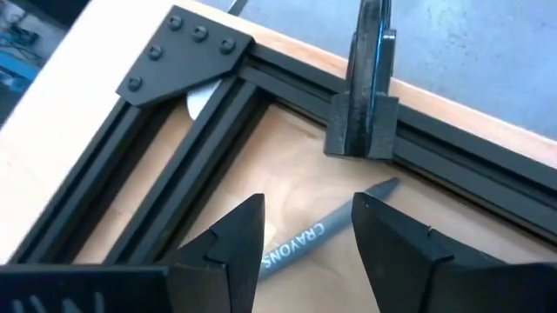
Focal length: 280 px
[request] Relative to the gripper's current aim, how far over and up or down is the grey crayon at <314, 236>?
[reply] right by 0.5 centimetres, then down by 2.0 centimetres
